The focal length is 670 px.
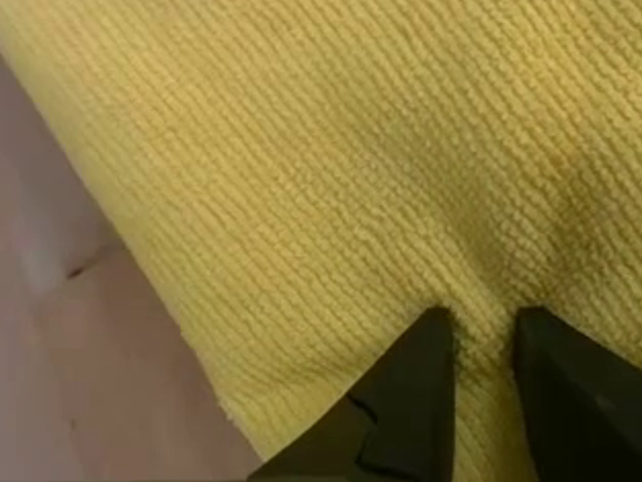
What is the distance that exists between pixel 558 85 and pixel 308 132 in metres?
0.04

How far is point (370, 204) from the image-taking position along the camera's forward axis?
0.10 m

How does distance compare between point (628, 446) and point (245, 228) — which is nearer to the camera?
point (628, 446)

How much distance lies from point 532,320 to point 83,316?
8.7 cm

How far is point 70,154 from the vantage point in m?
0.12

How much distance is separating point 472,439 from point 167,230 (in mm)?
59

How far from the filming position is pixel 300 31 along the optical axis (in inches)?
4.19

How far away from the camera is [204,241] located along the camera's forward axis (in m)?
0.11

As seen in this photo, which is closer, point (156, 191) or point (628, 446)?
point (628, 446)

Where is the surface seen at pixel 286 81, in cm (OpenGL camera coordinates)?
(-0.5, 2.5, -10.8)

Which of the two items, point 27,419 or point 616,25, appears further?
point 27,419

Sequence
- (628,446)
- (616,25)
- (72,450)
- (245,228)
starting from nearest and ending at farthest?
(628,446), (616,25), (245,228), (72,450)

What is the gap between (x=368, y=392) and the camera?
75mm

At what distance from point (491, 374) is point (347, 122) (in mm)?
44

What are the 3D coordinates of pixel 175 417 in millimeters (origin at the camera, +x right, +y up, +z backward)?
(-26, -32, -130)

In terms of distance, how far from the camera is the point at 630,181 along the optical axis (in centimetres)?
8.6

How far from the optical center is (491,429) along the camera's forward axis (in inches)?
3.90

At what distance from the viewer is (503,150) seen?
0.09 m

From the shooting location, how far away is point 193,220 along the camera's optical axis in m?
0.11

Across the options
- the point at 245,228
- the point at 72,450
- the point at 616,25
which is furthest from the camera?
the point at 72,450

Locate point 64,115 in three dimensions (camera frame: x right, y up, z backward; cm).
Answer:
(-4.2, 2.1, -12.0)

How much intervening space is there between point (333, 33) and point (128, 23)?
0.117 feet

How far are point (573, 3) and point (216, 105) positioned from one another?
58 millimetres
